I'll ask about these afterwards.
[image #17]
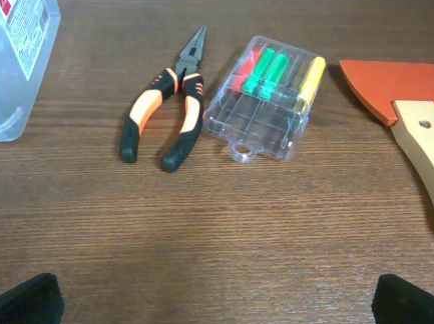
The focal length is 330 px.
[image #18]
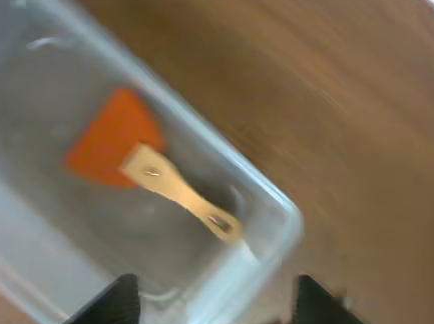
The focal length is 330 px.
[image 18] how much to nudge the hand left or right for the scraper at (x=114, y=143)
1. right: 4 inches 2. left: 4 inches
2. left: 4 inches
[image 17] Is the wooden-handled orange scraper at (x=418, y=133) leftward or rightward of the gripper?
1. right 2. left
1. right
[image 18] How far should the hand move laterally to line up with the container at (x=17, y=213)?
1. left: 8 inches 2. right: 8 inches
1. left: 8 inches
